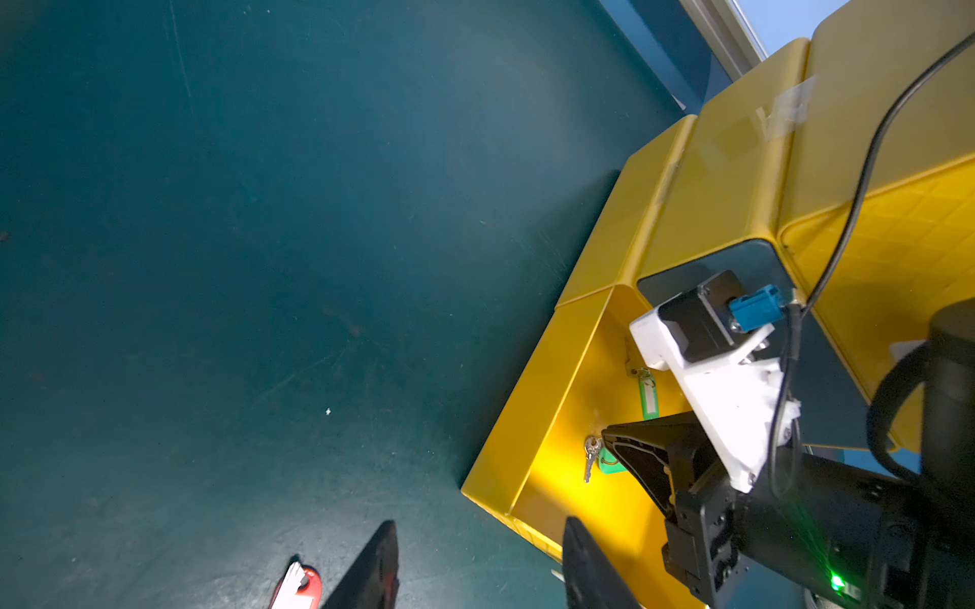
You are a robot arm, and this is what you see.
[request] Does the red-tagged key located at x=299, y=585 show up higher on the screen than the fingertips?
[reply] No.
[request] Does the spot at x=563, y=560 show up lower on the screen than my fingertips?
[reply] Yes.
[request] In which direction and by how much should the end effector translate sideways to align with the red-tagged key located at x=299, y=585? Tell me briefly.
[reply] About 0.090 meters to the left, I think.
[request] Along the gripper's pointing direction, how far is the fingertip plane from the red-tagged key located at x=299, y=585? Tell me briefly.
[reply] 0.032 meters or so.
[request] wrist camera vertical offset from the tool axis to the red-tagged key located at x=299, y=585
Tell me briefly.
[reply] Approximately 0.096 meters down.
